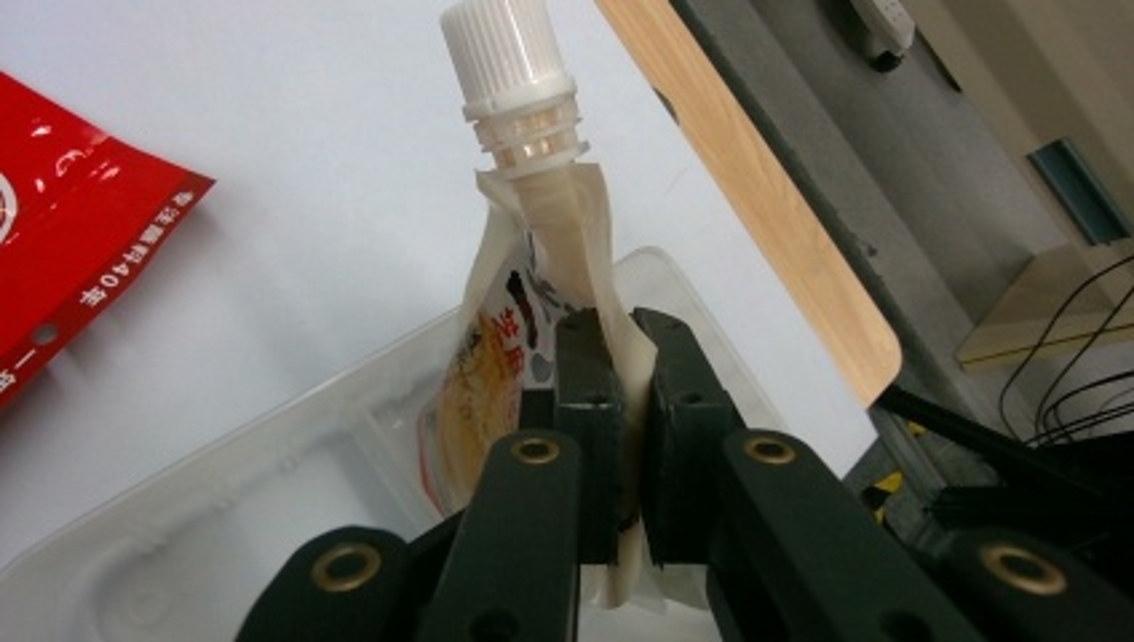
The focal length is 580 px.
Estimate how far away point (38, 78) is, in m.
0.235
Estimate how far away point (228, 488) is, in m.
0.217
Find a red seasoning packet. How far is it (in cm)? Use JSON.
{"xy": [97, 199], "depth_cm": 22.2}
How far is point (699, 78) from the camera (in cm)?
42.2
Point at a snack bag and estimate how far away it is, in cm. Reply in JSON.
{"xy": [541, 276], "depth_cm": 11.5}
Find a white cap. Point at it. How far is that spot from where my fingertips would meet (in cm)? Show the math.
Where the fingertips would meet: pixel (611, 354), depth ≈ 11.2 cm
White cap: pixel (498, 30), depth ≈ 8.7 cm
Ahead = object depth − fingertip depth = 8.7 − 11.2 = -2.5 cm
Right of the fingertips ≈ -1.9 cm
Down from the fingertips ≈ -5.0 cm
Total distance = √(ahead² + right² + down²) = √((-2.5)² + (-1.9)² + (-5.0)²) = 5.9 cm
